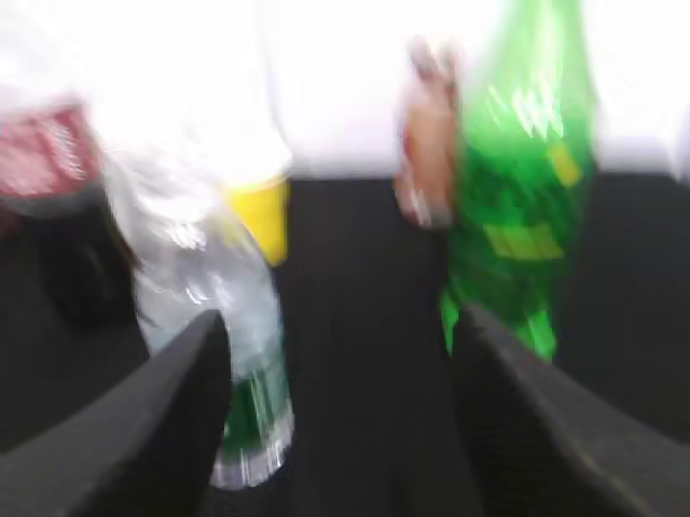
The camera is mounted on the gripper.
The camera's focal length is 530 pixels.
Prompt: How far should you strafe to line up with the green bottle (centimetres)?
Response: right: 7.8 cm

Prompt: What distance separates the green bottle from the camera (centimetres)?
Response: 23.7 cm

